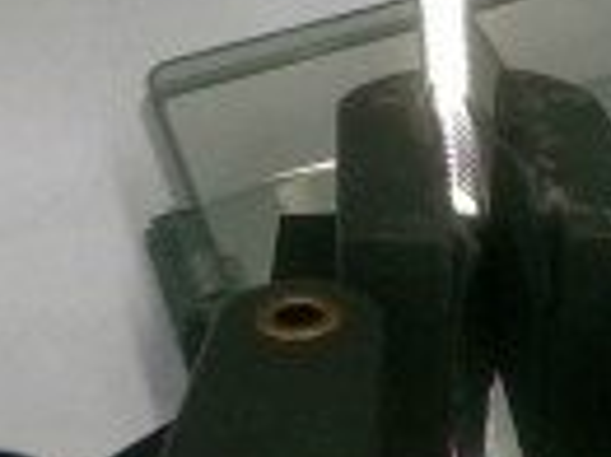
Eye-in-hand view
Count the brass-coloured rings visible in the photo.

There is one brass-coloured ring.

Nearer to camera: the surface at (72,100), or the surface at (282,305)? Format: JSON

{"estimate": "surface at (282,305)"}

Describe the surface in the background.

The background is a plain, pale grey-white surface.

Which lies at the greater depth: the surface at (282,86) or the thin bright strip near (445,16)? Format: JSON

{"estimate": "surface at (282,86)"}

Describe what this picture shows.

A blurry close-up shows dark gripper parts with a bright, shiny strip between them, in front of a clear, grey-edged rectangular object on a pale surface.

